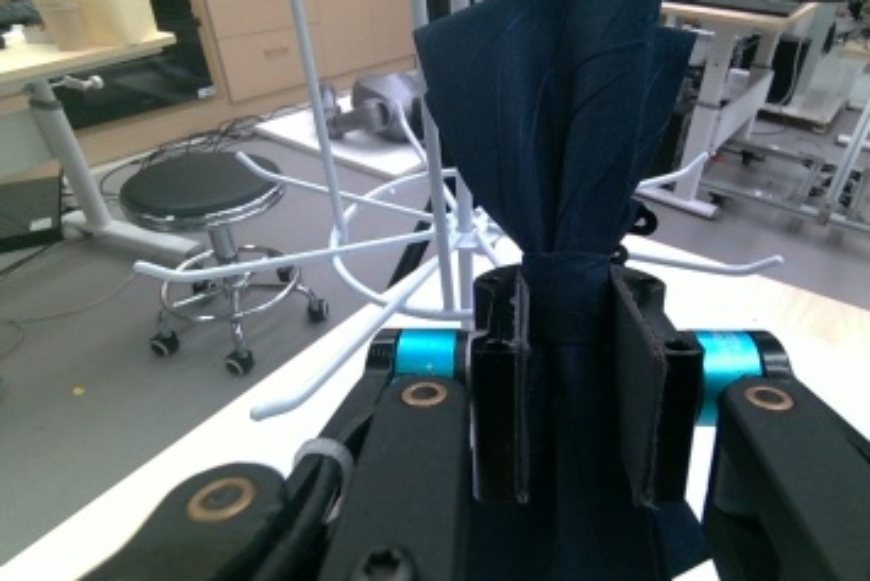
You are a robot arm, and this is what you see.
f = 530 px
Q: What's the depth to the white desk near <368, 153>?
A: roughly 223.0 cm
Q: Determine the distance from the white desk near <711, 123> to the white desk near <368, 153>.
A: roughly 135.4 cm
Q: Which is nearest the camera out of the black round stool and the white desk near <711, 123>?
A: the black round stool
